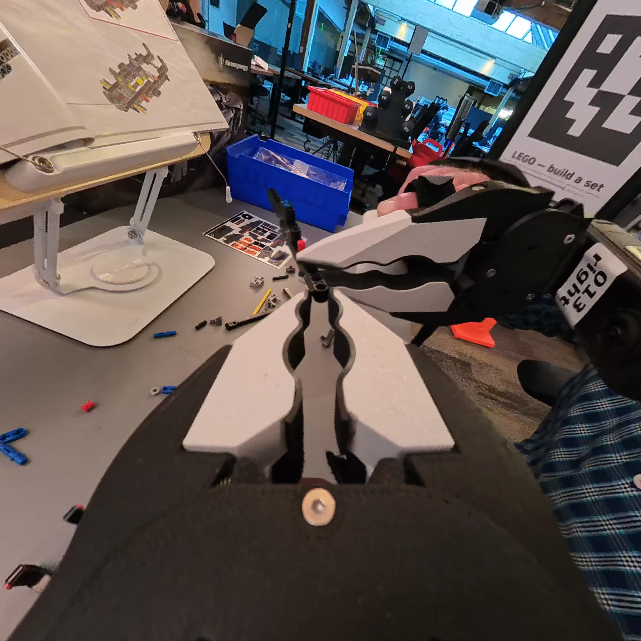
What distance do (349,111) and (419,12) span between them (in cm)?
584.0

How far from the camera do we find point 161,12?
34.7 cm

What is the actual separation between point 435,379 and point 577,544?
0.752 ft

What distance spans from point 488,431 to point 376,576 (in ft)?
0.141

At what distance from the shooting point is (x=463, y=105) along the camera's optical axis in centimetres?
223.8

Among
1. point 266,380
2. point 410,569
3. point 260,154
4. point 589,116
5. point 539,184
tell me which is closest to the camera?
point 410,569

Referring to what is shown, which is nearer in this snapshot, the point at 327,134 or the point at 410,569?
the point at 410,569

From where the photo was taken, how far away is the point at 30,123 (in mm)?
184

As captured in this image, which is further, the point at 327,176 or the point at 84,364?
the point at 327,176

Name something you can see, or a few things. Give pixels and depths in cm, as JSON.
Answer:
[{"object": "white stand", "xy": [104, 277], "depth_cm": 34.8}, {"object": "sticker sheet", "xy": [249, 239], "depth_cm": 53.5}, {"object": "long black Technic beam", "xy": [282, 215], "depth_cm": 16.2}, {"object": "instruction booklet", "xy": [104, 69], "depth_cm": 25.8}, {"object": "black toothed rack", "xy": [242, 321], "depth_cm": 37.0}, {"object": "grey table", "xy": [104, 381], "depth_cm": 27.1}]

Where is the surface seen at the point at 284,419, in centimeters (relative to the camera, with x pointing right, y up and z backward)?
(-0.9, -2.5, -6.9)

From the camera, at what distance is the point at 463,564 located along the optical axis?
4.3 centimetres

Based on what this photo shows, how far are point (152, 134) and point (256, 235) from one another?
0.274m

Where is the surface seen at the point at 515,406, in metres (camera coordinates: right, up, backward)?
(1.053, -0.463, -1.453)

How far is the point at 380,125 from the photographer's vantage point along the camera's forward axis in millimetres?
1649

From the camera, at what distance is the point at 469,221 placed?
0.141 metres

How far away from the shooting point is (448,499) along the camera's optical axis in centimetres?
5.1

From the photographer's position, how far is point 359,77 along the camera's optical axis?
294.0 cm
